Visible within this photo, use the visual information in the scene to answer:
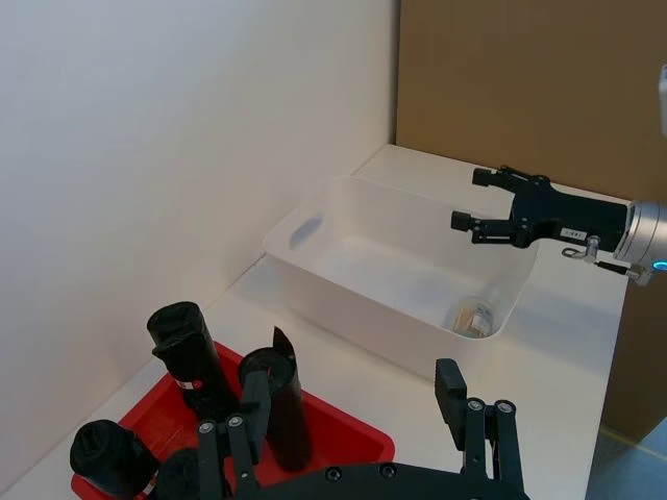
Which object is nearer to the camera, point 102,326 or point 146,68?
point 146,68

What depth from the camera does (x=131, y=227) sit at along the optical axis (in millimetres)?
456

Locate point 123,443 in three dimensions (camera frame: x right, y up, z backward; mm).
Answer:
(-157, -148, -302)

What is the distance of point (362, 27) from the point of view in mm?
710

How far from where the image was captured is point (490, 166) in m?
0.82

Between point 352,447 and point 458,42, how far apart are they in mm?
679

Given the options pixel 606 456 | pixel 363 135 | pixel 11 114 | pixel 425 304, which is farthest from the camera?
pixel 606 456

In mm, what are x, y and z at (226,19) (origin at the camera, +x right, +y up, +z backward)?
(-128, 263, -477)

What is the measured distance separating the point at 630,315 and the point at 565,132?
42.7cm

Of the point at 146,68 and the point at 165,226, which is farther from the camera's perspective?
the point at 165,226

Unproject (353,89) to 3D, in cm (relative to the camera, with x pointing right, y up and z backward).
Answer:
(3.3, 28.3, -75.0)

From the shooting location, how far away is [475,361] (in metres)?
0.43

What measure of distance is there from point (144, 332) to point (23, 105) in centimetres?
29.0

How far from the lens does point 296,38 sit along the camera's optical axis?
58.5 cm

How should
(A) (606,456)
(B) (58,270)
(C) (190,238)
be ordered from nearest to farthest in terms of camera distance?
(B) (58,270) → (C) (190,238) → (A) (606,456)

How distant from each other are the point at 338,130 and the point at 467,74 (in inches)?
10.14

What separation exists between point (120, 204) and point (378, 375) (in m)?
0.35

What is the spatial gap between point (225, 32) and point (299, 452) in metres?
0.47

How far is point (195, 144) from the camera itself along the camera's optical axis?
0.50 m

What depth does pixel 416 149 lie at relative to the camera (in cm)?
89.2

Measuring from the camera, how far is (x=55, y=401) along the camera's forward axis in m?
0.44

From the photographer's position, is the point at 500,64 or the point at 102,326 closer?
the point at 102,326

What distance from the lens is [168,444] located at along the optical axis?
441 mm
